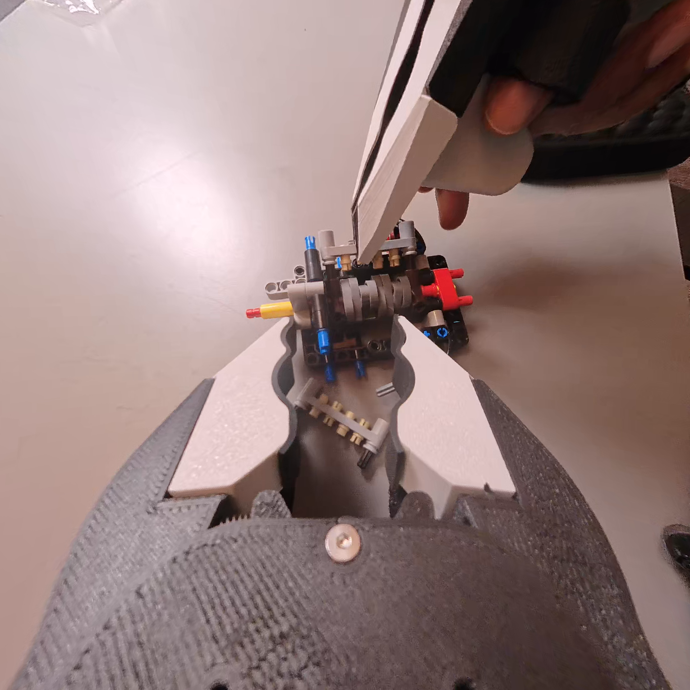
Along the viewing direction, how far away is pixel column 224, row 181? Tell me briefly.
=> 20.0 cm.
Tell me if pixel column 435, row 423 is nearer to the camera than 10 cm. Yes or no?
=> yes
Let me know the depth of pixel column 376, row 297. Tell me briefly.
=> Around 13.6 cm.
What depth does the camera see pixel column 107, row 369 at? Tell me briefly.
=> It's roughly 15.3 cm from the lens.
